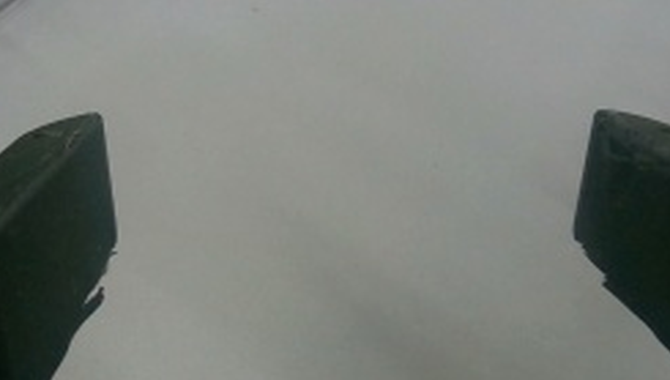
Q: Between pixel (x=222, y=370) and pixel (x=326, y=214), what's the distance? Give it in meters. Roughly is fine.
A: approximately 0.05 meters
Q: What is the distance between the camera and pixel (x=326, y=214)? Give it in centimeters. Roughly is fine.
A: approximately 18 centimeters
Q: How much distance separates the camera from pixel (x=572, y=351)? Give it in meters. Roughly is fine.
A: approximately 0.15 meters
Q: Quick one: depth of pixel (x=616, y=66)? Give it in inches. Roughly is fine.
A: approximately 8 inches
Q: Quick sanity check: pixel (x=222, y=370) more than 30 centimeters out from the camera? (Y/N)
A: N
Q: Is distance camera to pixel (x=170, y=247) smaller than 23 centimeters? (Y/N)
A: Y
